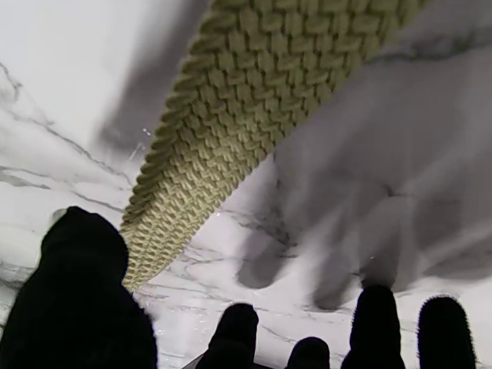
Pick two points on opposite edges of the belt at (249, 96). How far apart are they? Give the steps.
Physical size ≈ 2.7 cm
Opposite edges: (193, 40), (287, 134)
Size in the image = √((287 - 193)² + (134 - 40)²) = 133 px
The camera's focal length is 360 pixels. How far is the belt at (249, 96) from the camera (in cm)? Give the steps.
Depth = focal length × physical size / size in the image = 360 × 2.7 / 133 = 7.3 cm
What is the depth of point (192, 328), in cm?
26.6
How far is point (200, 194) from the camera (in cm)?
10.3
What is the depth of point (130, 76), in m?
0.09
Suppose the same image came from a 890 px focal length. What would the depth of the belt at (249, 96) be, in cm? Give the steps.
Depth = focal length × physical size / size in the image = 890 × 2.7 / 133 = 18.1 cm
